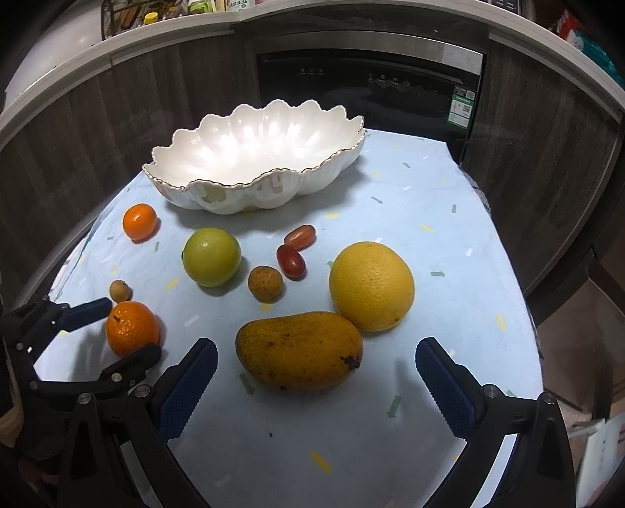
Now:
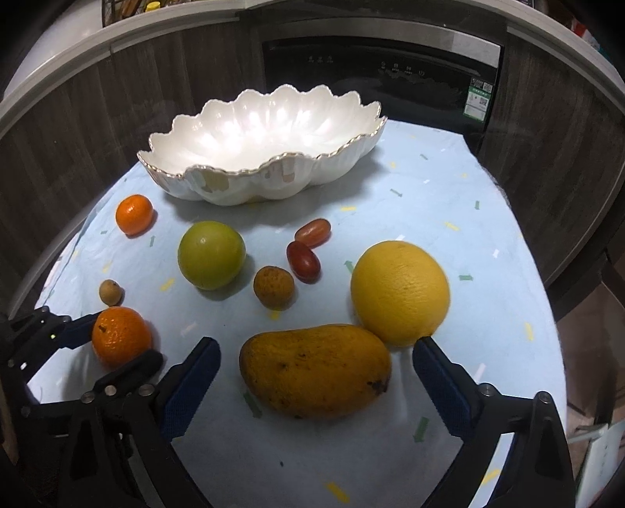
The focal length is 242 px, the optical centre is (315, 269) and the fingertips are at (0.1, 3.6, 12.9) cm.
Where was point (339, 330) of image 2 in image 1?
[317, 315]
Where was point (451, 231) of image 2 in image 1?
[426, 233]
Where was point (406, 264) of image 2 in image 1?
[372, 259]
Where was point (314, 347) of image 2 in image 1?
[296, 329]
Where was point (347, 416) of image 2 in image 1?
[327, 389]
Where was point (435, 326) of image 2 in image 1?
[401, 312]
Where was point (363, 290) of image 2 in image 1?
[338, 283]
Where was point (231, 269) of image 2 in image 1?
[229, 269]
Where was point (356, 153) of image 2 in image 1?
[337, 166]
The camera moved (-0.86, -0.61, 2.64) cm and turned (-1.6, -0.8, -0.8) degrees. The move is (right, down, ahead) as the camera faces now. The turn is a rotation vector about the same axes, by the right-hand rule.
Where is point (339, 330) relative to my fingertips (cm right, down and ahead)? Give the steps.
Same point in image 1: (317, 315)
Lens distortion: small
Without the rotation = (317, 315) rotated by (1.6, 0.8, 0.8) degrees = (320, 308)
Shift in y = 308 - 330 = -22 px
Pixels from centre = 308 - 269 = 39 px
Depth = (focal length · move down - pixels from centre · move ahead) / shift = (242 · (-0.61) - 39 · 2.64) / (-22) = (-147.62 - 102.96) / (-22) = -250.58 / (-22) = 11.4 cm
Right of the camera = (x - centre x) · depth / focal length = (339 - 315) · 11.4 / 242 = 1.1 cm
Down from the camera = (y - centre y) · depth / focal length = (330 - 269) · 11.4 / 242 = 2.9 cm
From the fingertips = (right, down, depth) - fingertips = (1.1, 2.9, 11.4) - (0.1, 3.6, 12.9) = (1.0, -0.7, -1.5) cm
Would closing now pinch that exact spot? maybe
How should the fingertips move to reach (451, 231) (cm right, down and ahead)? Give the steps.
Same point in image 1: (426, 233)
Lens distortion: too large to triangulate
Depth by eye ≈ 19.1 cm
Right of the camera ≈ 12.3 cm
Down from the camera ≈ -3.4 cm
From the fingertips = (right, down, depth) - fingertips = (12.3, -3.4, 19.1) - (0.1, 3.6, 12.9) = (12.2, -7.0, 6.2) cm
Would closing now pinch that exact spot? no
